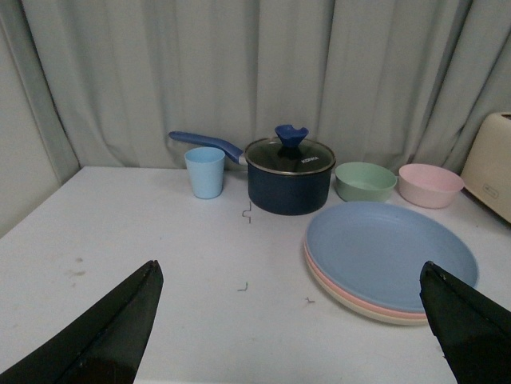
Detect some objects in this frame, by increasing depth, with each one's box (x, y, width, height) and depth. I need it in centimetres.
beige plate: [306, 258, 122, 68], 37.0 cm
blue plate: [306, 202, 172, 111], 48.0 cm
glass pot lid: [245, 138, 90, 37], 56.6 cm
light blue cup: [184, 147, 41, 52], 57.3 cm
cream toaster: [461, 112, 50, 110], 60.4 cm
dark blue saucepan: [169, 125, 166, 90], 61.4 cm
pink bowl: [398, 164, 66, 44], 67.0 cm
green bowl: [335, 162, 62, 40], 67.7 cm

